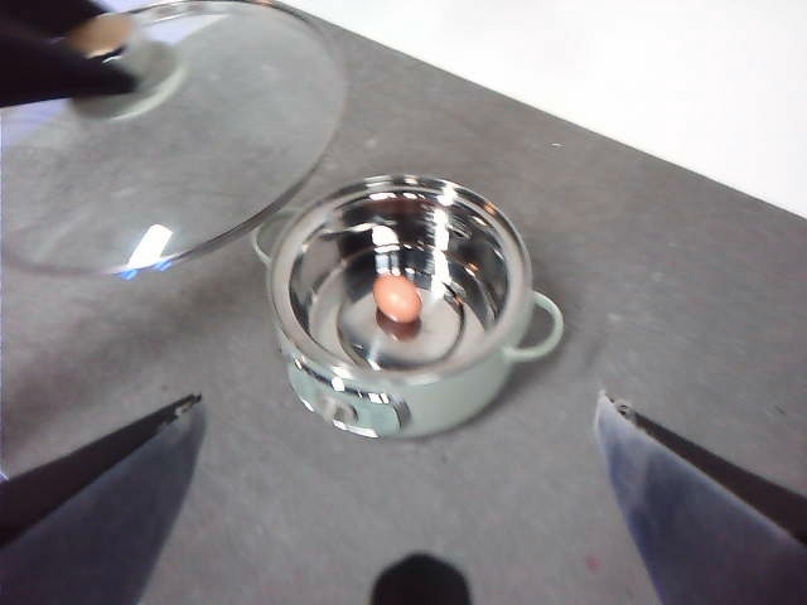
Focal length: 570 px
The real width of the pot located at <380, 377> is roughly 23.4 centimetres.
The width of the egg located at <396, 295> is 4.4 centimetres.
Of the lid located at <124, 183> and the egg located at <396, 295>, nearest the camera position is the egg.
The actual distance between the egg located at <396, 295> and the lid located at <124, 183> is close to 44.4 centimetres.
